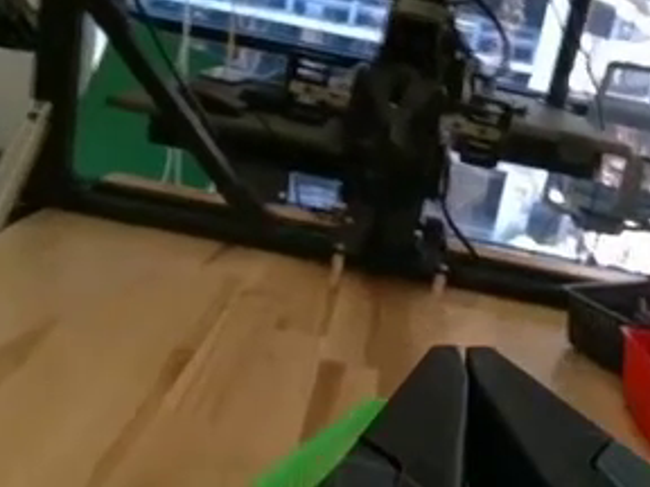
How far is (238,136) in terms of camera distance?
108.8cm

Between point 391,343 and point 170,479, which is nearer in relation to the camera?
point 170,479

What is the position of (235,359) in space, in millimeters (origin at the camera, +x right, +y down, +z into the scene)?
(-62, 83, 530)

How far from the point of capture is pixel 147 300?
1.977 ft

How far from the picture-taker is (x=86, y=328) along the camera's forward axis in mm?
539

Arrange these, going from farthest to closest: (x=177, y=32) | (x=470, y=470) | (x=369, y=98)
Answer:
(x=177, y=32)
(x=369, y=98)
(x=470, y=470)

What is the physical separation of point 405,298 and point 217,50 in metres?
3.143

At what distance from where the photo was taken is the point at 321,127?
3.812ft

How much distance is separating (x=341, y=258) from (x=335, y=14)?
116.45 inches

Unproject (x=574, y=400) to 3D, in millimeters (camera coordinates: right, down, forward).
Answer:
(197, 124, 559)

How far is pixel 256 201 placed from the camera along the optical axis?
0.775m

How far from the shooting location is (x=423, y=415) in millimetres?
79

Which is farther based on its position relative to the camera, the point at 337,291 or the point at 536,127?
the point at 536,127

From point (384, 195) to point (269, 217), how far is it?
123 millimetres

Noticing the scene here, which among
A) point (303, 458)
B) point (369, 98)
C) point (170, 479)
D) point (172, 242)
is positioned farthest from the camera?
point (172, 242)

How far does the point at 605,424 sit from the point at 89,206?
1.786 feet

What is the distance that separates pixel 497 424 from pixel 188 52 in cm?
375.7

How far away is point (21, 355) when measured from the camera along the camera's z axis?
48.9 centimetres

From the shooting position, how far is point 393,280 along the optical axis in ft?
2.467

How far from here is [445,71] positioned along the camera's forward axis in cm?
60.6

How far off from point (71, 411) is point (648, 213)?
10.221 ft

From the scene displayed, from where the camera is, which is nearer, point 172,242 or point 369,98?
point 369,98

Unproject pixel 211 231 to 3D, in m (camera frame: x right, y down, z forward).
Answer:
(-0.116, -0.013, 0.777)
